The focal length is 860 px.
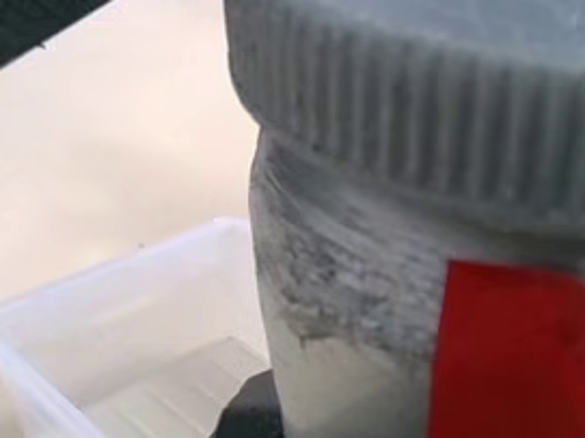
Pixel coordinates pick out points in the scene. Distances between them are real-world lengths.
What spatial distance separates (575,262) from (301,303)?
0.063 ft

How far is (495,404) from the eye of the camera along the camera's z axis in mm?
52

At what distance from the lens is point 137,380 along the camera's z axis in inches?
10.58

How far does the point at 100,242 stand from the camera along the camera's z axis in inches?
13.69

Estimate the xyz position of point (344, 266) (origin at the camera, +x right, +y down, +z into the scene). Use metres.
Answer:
(0.003, 0.003, 0.056)

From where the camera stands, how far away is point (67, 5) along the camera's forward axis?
0.229 feet

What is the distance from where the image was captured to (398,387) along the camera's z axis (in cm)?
5.5

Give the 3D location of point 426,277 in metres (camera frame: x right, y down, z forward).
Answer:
(0.008, 0.004, 0.053)

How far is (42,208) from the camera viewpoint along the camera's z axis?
0.374 metres

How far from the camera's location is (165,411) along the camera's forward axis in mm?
257

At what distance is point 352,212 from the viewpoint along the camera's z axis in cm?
5.6

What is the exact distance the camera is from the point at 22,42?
6.9 cm

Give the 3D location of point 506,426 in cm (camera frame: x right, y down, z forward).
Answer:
(1.4, 1.3, 5.3)
